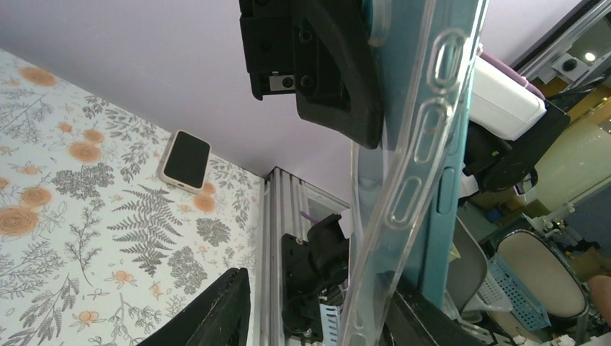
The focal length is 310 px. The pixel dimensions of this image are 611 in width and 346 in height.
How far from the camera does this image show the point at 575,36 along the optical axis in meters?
0.621

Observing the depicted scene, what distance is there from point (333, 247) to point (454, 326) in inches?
16.05

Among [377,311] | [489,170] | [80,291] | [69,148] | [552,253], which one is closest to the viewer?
[377,311]

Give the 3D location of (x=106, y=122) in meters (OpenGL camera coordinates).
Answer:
(-0.347, 0.085, -0.537)

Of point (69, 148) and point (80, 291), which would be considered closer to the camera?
point (80, 291)

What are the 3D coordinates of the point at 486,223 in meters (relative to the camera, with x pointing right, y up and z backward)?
(2.180, -0.618, -3.754)

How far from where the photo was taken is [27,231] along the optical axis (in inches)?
13.89

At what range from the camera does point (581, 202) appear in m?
2.945

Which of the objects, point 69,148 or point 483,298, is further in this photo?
point 483,298

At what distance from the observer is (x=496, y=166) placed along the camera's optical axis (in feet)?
1.258

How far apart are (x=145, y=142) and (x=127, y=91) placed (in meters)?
0.138

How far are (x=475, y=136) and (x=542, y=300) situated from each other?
142.4 cm

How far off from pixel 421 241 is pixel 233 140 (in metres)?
0.680

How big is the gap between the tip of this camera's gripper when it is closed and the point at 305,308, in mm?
457

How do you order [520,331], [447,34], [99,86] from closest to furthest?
1. [447,34]
2. [99,86]
3. [520,331]

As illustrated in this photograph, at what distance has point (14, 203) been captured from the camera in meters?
0.363

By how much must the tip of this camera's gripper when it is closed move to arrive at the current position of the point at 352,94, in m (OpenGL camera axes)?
(0.013, 0.059, -0.002)

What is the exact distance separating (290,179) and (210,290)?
2.335 ft

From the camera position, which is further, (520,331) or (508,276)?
(508,276)

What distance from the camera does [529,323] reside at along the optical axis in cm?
121.0

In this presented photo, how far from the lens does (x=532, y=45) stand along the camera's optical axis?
0.653 meters

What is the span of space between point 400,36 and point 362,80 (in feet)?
0.053

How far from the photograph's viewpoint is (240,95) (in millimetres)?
656

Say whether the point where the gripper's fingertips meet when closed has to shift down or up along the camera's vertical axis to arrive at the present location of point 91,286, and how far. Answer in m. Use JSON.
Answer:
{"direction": "down", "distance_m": 0.097}

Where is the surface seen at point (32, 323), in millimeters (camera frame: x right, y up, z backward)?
(-269, -148, -303)

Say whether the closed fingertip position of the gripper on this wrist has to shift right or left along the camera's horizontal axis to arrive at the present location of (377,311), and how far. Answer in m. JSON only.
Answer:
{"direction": "right", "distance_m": 0.018}

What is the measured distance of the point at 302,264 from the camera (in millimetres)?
529
